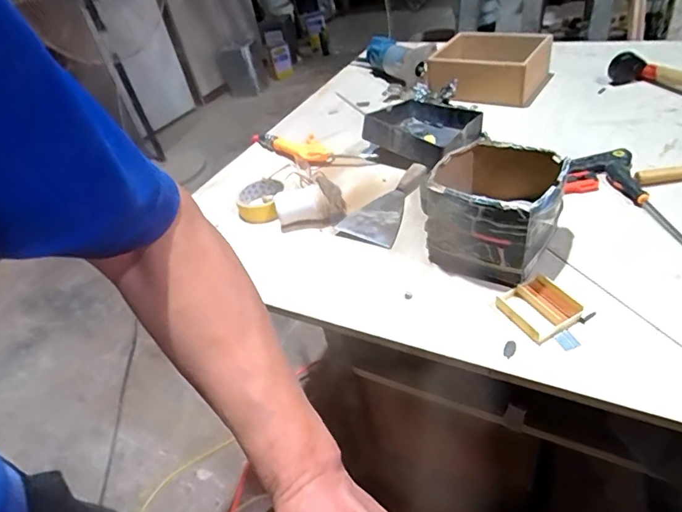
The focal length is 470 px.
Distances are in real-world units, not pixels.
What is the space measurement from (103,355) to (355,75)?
1.343 m

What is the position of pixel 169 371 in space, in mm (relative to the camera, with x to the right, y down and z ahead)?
(-578, 388, 1616)

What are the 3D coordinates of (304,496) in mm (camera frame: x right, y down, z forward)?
(-25, 163, 319)

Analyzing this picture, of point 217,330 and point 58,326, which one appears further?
point 58,326

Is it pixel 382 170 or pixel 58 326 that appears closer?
pixel 382 170

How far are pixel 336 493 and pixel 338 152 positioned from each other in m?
0.707

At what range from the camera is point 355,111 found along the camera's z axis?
103.0 centimetres

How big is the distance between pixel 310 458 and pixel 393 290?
375 mm

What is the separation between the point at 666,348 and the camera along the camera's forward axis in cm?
48.2

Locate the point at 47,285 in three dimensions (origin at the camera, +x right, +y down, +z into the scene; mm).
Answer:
(-1291, 131, 2136)

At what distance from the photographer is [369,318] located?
0.729 metres

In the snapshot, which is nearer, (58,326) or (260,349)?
(260,349)

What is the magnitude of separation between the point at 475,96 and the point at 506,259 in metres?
0.607

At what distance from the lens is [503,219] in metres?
0.521

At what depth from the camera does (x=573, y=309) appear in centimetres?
52.2

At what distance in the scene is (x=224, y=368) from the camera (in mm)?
340

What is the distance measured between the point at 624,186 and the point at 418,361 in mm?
449

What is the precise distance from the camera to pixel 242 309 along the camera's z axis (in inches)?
14.16

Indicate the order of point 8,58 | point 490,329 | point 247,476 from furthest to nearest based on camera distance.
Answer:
point 247,476, point 490,329, point 8,58

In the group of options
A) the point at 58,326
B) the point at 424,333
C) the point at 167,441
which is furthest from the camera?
the point at 58,326

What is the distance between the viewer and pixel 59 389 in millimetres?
1690

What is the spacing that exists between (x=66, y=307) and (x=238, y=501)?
50.43 inches

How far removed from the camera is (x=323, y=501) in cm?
31.6
